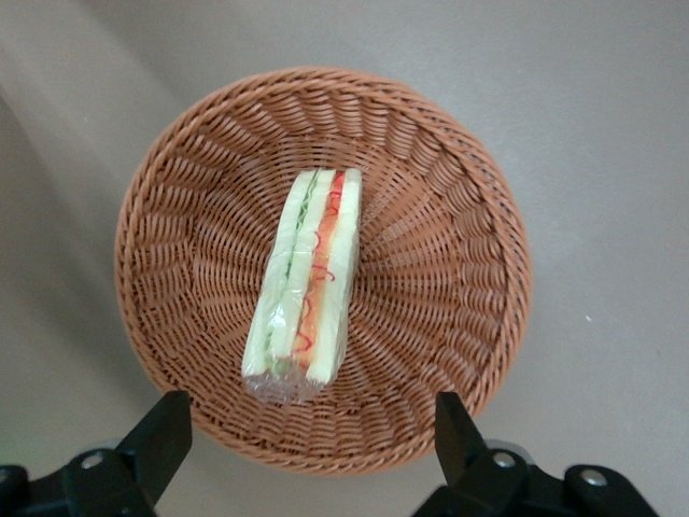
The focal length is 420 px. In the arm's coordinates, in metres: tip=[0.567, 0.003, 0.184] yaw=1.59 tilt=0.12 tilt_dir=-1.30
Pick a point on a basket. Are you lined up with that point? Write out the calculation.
Basket: pixel (443, 214)
Going straight down, the gripper lands at: (341, 330)
Error right in the picture ≈ 0.065 m
Error up in the picture ≈ 0.057 m
Picture right, in the arm's axes = (cos(yaw), sin(yaw)) = (cos(1.59), sin(1.59)) = (-0.019, 1.000)
Picture up, in the arm's axes = (-sin(yaw), cos(yaw)) = (-1.000, -0.019)
Move = error right × picture right + error up × picture up = 0.065 × (-0.019, 1.000) + 0.057 × (-1.000, -0.019) = (-0.058, 0.064) m
Goal = tip + move = (0.567, 0.003) + (-0.058, 0.064) = (0.509, 0.067) m
Length of the move = √((-0.058)² + 0.064²) = 0.086 m
Lined up (within 0.02 m)? 0.086 ≥ 0.02, so no
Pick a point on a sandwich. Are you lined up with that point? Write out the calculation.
Sandwich: pixel (308, 279)
Going straight down, the gripper lands at: (341, 330)
Error right in the picture ≈ -0.020 m
Error up in the picture ≈ 0.026 m
Picture right, in the arm's axes = (cos(yaw), sin(yaw)) = (cos(1.59), sin(1.59)) = (-0.019, 1.000)
Picture up, in the arm's axes = (-sin(yaw), cos(yaw)) = (-1.000, -0.019)
Move = error right × picture right + error up × picture up = -0.020 × (-0.019, 1.000) + 0.026 × (-1.000, -0.019) = (-0.026, -0.020) m
Goal = tip + move = (0.567, 0.003) + (-0.026, -0.020) = (0.541, -0.017) m
Length of the move = √((-0.026)² + (-0.020)²) = 0.033 m
Lined up (within 0.02 m)? 0.033 ≥ 0.02, so no
